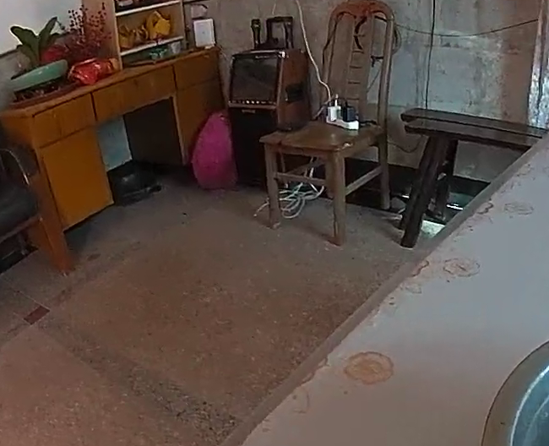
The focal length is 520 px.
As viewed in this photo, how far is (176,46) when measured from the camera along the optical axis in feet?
9.460

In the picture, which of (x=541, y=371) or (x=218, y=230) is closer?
(x=541, y=371)

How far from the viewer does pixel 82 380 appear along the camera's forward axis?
156.8 cm

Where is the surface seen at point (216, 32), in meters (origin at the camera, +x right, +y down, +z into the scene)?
(-0.372, -1.088, 2.825)

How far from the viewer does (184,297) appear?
189.4 cm

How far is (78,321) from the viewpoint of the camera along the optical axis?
189.0 centimetres

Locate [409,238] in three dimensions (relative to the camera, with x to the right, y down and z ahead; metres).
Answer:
(0.539, 0.059, 2.051)

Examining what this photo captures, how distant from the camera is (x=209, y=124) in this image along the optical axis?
2.733 m

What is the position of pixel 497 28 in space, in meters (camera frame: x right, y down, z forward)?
(0.829, -0.831, 1.867)

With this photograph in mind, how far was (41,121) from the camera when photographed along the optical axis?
7.152 feet

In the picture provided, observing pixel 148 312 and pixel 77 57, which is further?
pixel 77 57

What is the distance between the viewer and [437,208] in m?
2.128

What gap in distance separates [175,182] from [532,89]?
1.974m

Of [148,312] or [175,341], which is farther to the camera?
[148,312]

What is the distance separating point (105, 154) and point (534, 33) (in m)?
2.301

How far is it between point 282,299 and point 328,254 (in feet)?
1.078

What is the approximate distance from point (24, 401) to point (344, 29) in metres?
1.958

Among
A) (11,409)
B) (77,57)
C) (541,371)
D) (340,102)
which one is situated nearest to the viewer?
(541,371)

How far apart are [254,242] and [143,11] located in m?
1.675

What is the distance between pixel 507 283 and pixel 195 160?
2551 millimetres

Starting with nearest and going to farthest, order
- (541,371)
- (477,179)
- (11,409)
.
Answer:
(541,371) < (11,409) < (477,179)

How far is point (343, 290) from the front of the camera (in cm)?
179.6

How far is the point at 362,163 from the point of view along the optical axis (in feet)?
7.871
